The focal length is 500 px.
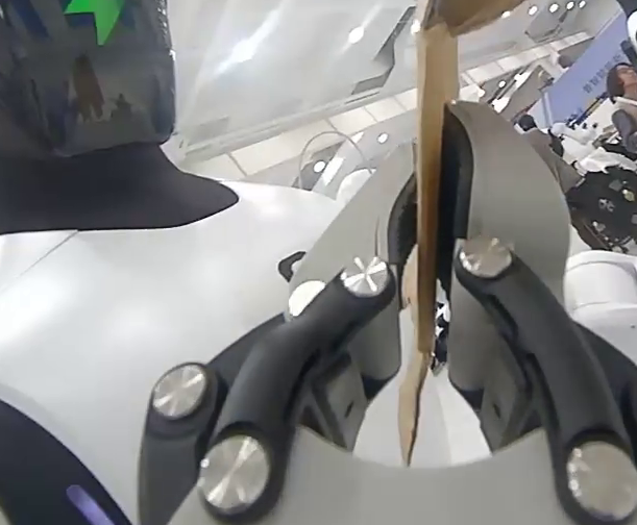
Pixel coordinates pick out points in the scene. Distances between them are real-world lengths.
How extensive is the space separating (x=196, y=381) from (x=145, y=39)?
36.2cm

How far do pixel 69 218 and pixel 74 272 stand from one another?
0.062 metres

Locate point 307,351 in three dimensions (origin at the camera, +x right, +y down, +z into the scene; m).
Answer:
(-0.001, 0.013, 0.082)

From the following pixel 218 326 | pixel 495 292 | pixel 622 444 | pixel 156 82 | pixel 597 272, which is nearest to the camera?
pixel 622 444

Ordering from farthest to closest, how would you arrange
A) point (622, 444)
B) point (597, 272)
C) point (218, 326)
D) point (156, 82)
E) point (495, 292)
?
point (597, 272)
point (156, 82)
point (218, 326)
point (495, 292)
point (622, 444)

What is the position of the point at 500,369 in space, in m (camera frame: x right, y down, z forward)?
(0.030, 0.018, 0.083)

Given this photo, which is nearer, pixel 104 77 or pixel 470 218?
pixel 470 218

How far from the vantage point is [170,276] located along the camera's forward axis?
12.66 inches

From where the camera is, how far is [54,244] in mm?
346

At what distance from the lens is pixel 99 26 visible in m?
0.349

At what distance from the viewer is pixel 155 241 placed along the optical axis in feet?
1.117

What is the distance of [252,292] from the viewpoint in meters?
0.315

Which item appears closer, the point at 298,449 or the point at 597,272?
the point at 298,449

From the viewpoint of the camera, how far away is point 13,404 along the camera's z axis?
28.3 centimetres

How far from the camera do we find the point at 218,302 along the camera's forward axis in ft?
1.015

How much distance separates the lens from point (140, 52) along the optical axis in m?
0.373

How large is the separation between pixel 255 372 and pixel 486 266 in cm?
4.1

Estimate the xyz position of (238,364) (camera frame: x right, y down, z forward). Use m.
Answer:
(-0.012, 0.016, 0.088)

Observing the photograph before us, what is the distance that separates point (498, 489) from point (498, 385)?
24mm

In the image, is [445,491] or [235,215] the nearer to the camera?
[445,491]

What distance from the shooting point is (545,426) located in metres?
0.067

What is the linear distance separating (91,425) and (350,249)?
226 millimetres

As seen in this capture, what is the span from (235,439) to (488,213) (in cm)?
5.9
